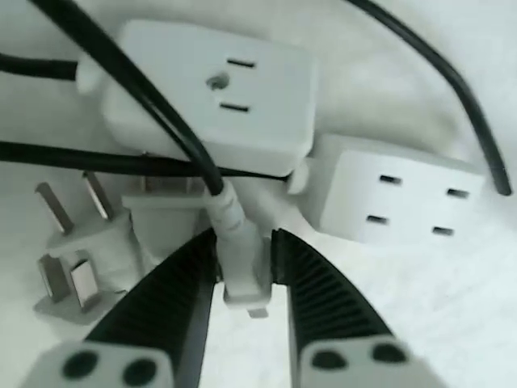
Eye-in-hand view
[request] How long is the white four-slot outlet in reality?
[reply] 5 centimeters.
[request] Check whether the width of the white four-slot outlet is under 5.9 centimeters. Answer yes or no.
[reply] Yes.
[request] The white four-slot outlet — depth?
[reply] 11 centimeters.
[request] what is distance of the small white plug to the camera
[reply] 11 centimeters.
